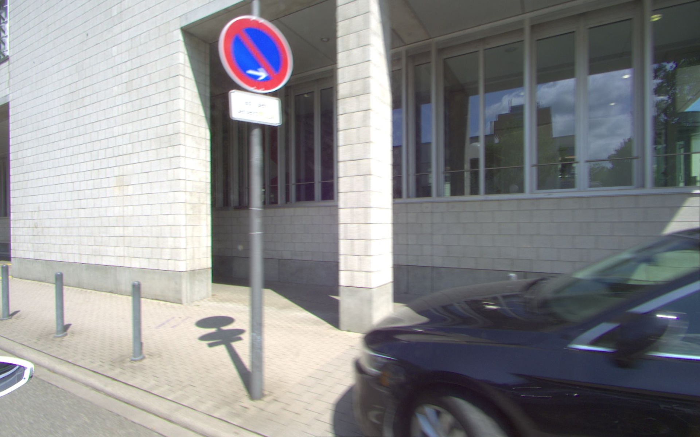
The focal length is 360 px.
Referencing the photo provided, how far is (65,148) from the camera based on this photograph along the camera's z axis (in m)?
8.60

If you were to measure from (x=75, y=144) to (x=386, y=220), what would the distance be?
7908mm

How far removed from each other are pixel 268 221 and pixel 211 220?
79.2 inches

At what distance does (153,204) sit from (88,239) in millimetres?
2546

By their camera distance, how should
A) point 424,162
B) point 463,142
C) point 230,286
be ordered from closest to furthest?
point 230,286, point 463,142, point 424,162

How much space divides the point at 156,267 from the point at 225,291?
4.60 ft

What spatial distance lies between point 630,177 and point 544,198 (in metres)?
1.96

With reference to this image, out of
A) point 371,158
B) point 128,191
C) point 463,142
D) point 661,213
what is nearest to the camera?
point 371,158

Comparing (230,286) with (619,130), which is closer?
(619,130)

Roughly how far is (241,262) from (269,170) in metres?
2.42

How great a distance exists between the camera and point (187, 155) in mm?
6538

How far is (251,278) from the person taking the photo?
29.9 feet

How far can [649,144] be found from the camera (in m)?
5.24

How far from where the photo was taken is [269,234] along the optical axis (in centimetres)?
880

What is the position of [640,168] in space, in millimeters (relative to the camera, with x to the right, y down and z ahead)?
(4549, -853, 5627)

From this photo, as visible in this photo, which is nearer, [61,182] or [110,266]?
[110,266]

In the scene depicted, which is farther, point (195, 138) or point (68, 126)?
point (68, 126)

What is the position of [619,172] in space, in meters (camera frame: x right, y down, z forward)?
(4.92, -0.93, 6.54)

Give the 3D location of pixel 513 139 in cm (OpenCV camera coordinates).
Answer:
(346, -175, 760)

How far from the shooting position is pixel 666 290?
2.55 metres

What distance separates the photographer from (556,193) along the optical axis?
584 centimetres

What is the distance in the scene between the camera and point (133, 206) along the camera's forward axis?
7.18m

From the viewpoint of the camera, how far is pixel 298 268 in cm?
841
